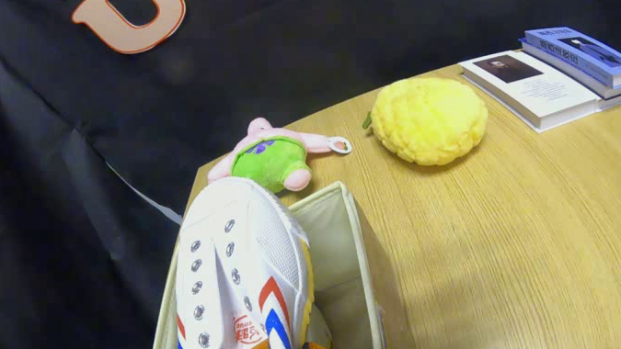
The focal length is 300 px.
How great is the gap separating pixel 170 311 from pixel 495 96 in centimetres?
63.7

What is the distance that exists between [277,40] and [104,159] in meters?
0.665

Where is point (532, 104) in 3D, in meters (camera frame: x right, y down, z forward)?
(0.362, -0.151, 0.386)

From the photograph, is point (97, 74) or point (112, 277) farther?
point (112, 277)

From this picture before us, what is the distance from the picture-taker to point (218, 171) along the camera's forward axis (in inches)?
21.20

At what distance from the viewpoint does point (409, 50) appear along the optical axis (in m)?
0.676

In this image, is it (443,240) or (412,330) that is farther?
(443,240)

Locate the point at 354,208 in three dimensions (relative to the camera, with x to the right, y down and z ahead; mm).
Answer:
(34, 29, 225)

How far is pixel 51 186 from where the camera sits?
627 mm

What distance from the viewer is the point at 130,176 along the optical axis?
0.881m

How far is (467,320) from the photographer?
0.818 ft

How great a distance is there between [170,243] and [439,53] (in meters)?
1.102

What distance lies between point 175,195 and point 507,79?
1.021m

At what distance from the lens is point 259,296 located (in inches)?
4.95

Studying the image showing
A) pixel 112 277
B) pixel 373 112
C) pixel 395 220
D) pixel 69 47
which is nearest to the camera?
pixel 395 220

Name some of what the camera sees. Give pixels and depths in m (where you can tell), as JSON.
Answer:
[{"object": "white shoe", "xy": [236, 281]}, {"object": "yellow knobbly plush ball", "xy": [430, 120], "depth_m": 0.370}, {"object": "open pale fabric box", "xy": [351, 281], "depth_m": 0.321}]

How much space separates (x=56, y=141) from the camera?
0.656 m

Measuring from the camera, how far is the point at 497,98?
480 mm
